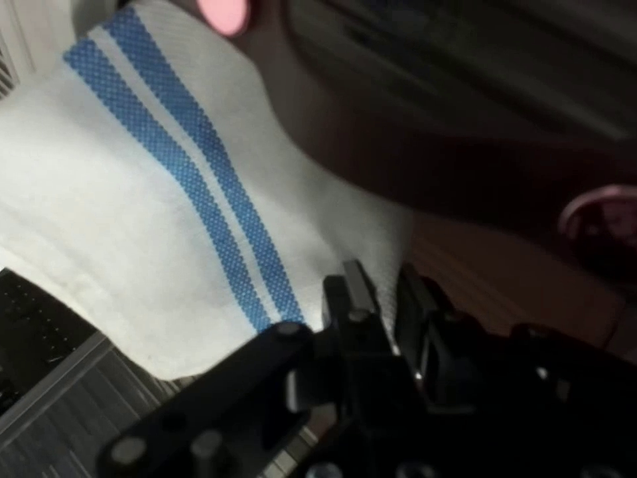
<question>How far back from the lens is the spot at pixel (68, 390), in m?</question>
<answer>0.242 meters</answer>
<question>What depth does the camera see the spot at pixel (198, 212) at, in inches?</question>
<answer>7.0 inches</answer>
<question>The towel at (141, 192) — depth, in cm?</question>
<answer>17.2 centimeters</answer>
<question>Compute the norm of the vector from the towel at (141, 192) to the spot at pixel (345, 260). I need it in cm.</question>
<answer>7.7 centimeters</answer>
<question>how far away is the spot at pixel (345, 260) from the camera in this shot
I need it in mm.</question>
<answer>171 millimeters</answer>
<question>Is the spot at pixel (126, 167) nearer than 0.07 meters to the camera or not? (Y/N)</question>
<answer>N</answer>
